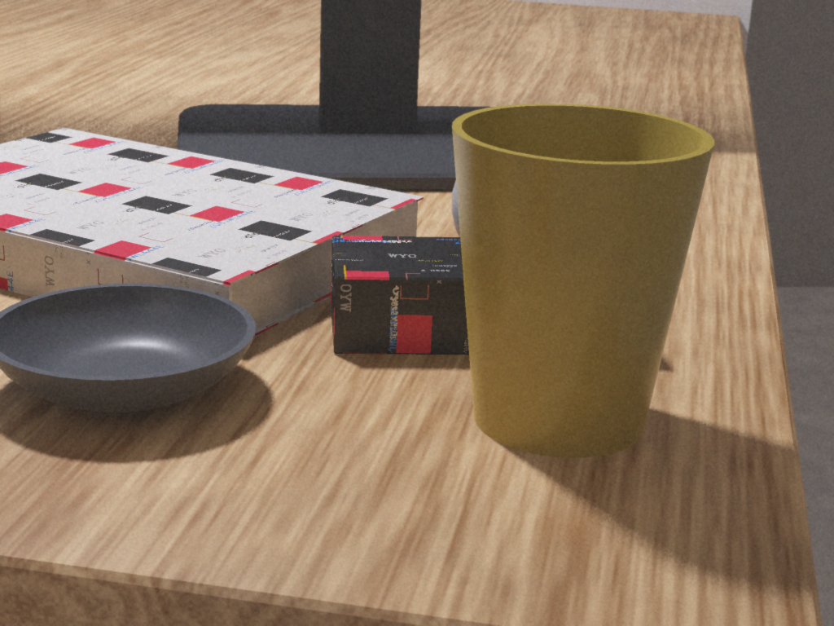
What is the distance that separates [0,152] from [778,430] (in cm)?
40.2

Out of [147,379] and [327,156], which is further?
[327,156]

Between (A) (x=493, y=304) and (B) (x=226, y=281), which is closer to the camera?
(A) (x=493, y=304)

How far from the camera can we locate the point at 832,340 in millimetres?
2776

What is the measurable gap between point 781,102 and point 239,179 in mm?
2438

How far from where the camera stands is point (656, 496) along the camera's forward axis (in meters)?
0.434

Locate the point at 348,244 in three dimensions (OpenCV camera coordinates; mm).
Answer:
(-27, -27, 559)

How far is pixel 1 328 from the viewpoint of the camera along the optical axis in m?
0.489

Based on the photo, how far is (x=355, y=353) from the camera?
532 mm

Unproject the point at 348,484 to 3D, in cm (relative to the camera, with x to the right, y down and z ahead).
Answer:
(-2.1, 5.2, 43.3)

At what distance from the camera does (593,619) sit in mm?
368

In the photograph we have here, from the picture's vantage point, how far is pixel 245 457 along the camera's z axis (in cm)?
44.8

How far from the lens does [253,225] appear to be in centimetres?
59.2

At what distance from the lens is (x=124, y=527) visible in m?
0.403

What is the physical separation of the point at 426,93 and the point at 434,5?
42.7 centimetres

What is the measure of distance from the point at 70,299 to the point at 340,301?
0.324 ft

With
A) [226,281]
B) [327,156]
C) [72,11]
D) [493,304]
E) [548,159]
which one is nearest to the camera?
[548,159]
